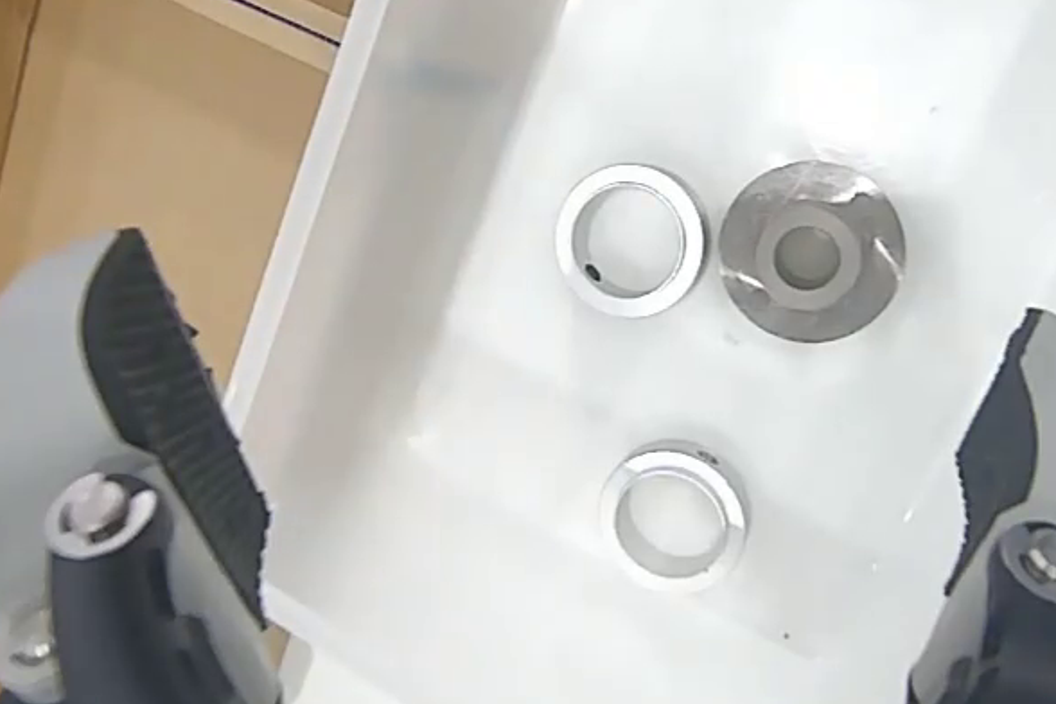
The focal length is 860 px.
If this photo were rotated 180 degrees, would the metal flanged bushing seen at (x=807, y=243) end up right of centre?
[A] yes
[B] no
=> B
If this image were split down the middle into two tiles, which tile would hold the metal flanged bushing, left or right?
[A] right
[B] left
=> A
